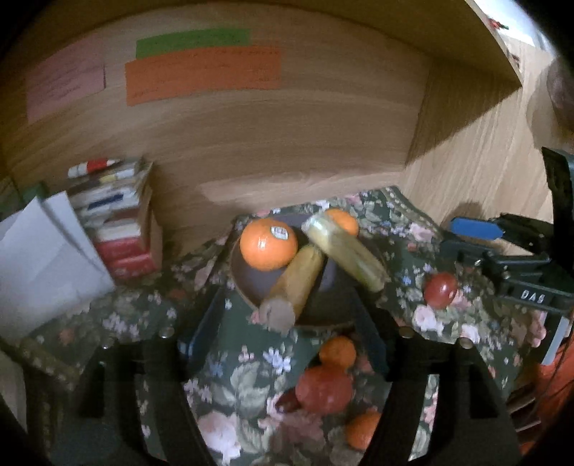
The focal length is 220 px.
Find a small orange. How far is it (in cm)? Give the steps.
Pixel: (268, 241)
Endpoints: (241, 251), (295, 236)
Size in the image = √((295 − 241)² + (251 − 236)²) = 56 px
Physical size ≈ 6.3 cm
Depth = focal length × physical size ÷ size in the image = 220 × 6.3 ÷ 56 = 24.8 cm
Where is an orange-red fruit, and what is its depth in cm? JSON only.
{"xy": [323, 390], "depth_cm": 13.3}
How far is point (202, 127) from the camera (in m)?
0.254
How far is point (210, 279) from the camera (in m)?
0.254
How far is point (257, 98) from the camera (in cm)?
25.7
